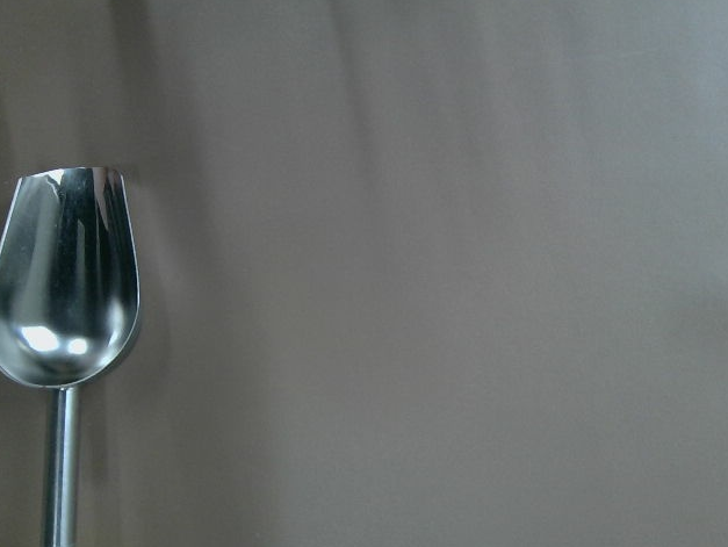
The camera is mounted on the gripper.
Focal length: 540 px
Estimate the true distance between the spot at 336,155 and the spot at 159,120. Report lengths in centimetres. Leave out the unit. 12.5
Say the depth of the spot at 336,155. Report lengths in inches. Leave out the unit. 14.6
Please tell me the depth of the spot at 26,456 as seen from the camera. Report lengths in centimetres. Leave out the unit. 36.8
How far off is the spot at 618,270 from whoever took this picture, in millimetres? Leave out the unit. 370
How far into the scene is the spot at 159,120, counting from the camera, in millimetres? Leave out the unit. 372
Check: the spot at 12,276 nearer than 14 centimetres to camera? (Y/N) N
